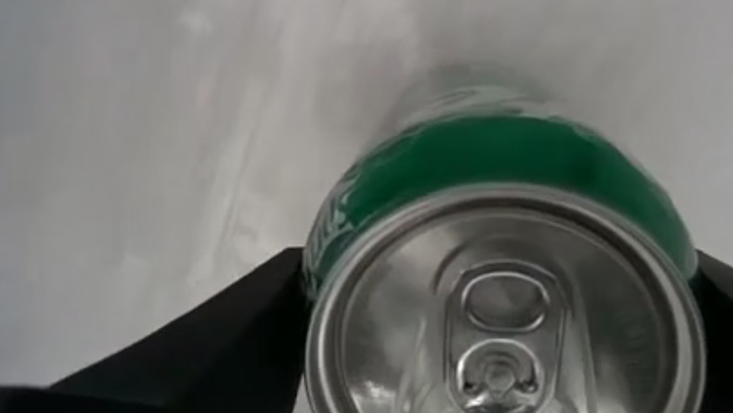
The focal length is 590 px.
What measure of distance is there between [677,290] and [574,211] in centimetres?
1.9

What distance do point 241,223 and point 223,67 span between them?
0.179ft

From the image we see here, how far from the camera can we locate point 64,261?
0.225 metres

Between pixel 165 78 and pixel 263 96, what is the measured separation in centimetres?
3.3

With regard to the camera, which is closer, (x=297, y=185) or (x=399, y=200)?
(x=399, y=200)

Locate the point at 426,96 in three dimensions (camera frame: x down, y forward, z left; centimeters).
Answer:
(-3.6, 18.9, -2.0)

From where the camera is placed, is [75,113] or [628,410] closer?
[628,410]

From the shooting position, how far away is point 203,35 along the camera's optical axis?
191 mm

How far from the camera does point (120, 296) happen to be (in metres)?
0.228

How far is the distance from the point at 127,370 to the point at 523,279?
51 millimetres

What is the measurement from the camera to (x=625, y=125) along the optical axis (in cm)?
18.4

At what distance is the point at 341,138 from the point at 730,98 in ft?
0.413

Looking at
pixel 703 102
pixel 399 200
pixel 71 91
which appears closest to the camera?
pixel 399 200

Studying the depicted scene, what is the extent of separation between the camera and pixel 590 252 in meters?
0.080

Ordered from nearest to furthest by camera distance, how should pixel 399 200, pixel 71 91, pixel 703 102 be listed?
pixel 399 200 → pixel 703 102 → pixel 71 91

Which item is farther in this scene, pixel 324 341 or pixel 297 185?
pixel 297 185

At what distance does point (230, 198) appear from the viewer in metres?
0.209

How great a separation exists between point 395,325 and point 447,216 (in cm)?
1.8

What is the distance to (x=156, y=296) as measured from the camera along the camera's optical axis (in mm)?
226

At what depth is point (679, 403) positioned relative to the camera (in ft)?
0.272

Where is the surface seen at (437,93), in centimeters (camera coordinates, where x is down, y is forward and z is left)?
(-3.7, 18.8, -2.3)

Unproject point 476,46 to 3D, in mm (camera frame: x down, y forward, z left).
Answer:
(-51, 182, -35)

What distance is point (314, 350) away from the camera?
0.085 metres
